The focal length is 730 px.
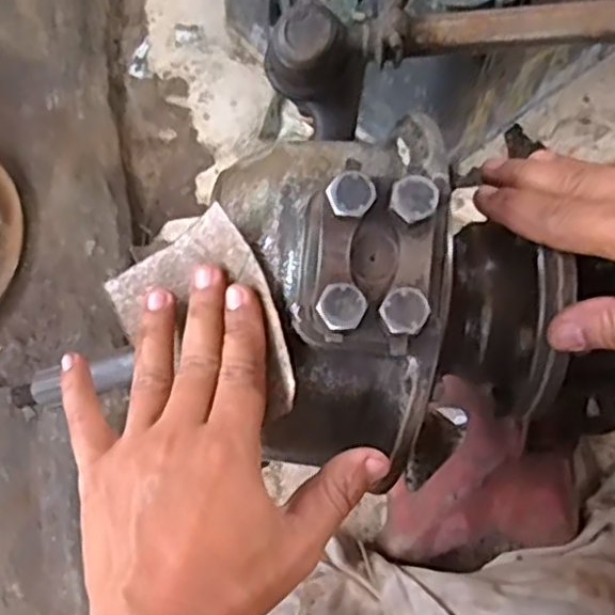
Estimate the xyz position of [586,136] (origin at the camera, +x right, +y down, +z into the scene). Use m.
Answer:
(0.286, -0.172, 0.855)

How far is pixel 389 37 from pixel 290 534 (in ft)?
0.935

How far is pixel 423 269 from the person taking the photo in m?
0.314

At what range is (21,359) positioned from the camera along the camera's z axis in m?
0.700

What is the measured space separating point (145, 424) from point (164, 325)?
0.051 metres

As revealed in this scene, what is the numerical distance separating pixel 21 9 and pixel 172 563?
2.782 feet

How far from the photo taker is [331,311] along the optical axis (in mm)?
296

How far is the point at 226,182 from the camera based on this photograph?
1.224 ft

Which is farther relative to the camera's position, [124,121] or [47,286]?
[124,121]

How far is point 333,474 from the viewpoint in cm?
31.1

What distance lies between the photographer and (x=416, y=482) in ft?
2.213

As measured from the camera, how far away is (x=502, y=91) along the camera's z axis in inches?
30.81

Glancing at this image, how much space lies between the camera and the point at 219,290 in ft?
1.086

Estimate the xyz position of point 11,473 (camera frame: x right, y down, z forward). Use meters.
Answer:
(-0.277, 0.154, 0.636)

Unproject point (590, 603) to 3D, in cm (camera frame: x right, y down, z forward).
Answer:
(19.8, 21.0, 52.0)

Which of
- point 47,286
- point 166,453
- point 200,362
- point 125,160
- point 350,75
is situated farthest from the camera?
point 125,160

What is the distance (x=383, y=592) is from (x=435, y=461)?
0.142 m

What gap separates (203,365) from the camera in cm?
31.5

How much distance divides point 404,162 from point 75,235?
1.638 feet

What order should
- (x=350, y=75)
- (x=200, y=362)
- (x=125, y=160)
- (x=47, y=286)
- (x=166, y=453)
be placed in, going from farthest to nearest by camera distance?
(x=125, y=160) → (x=47, y=286) → (x=350, y=75) → (x=200, y=362) → (x=166, y=453)

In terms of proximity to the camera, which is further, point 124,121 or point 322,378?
point 124,121

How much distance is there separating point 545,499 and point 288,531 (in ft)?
1.065

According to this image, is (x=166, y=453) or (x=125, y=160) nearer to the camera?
(x=166, y=453)
